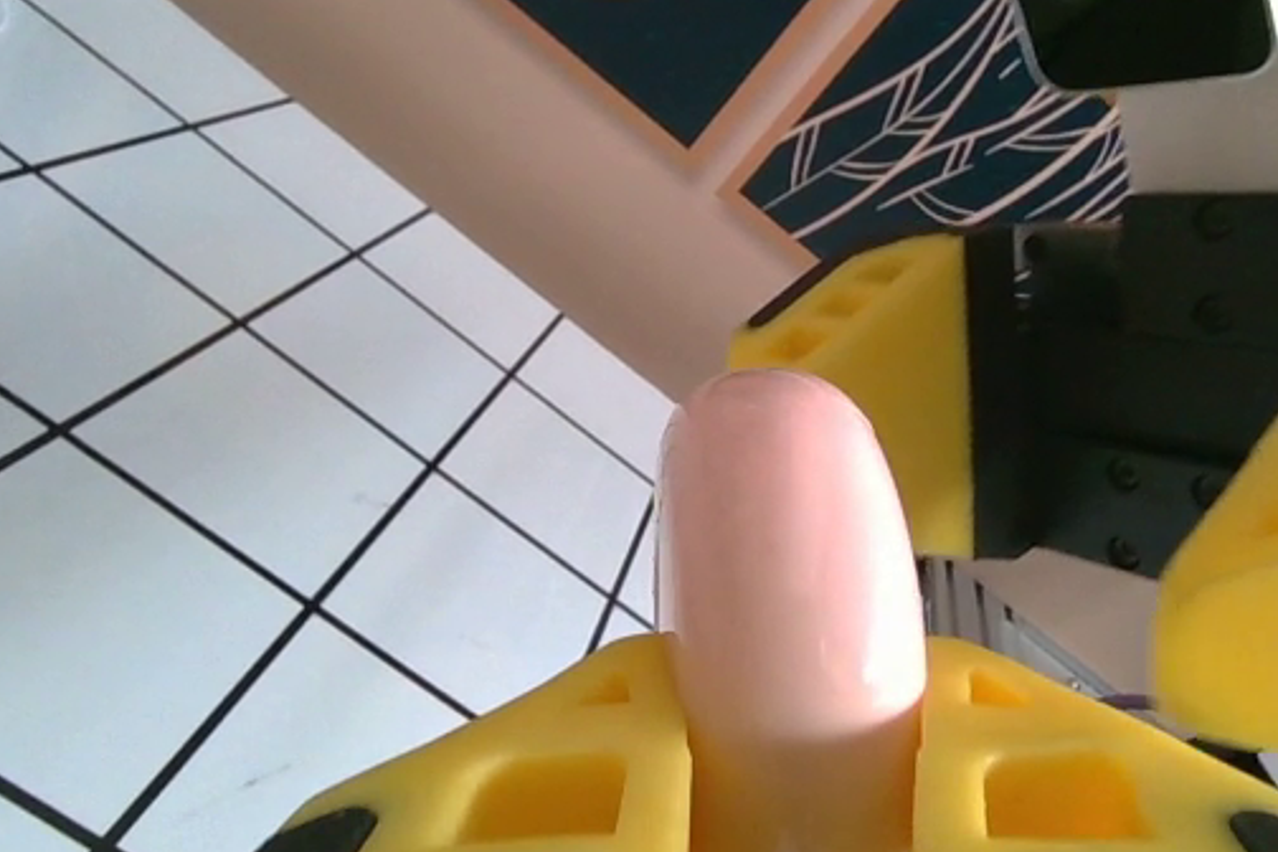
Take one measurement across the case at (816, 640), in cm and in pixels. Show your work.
Real size ≈ 2.0 cm
Endpoints: (673, 659), (925, 627)
Apparent size = √((925 - 673)² + (659 - 627)²) = 254 px
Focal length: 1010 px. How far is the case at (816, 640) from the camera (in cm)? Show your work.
Distance from the camera = focal length · real size / apparent size = 1010 · 2.0 / 254 = 8.0 cm
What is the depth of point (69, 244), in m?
0.390
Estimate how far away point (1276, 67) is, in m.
0.149
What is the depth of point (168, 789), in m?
0.273
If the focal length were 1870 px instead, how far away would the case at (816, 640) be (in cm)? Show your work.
Distance from the camera = focal length · real size / apparent size = 1870 · 2.0 / 254 = 14.7 cm
